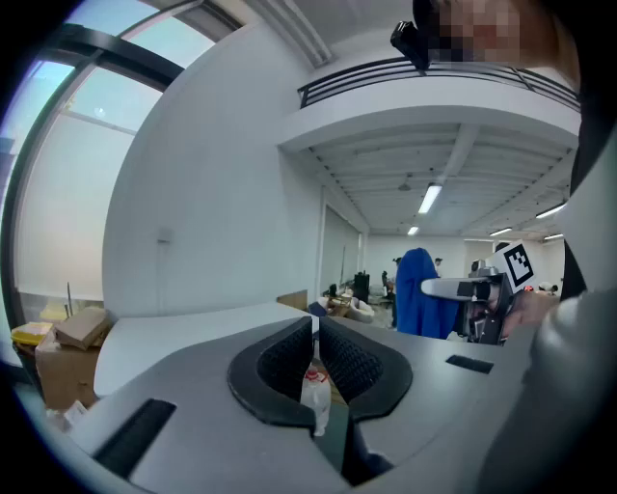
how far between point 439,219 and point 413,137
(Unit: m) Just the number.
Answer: 3.460
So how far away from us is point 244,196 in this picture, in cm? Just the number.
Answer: 112.8
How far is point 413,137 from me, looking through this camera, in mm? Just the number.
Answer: 1208
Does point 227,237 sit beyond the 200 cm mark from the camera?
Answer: no
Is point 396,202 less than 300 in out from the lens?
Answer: yes
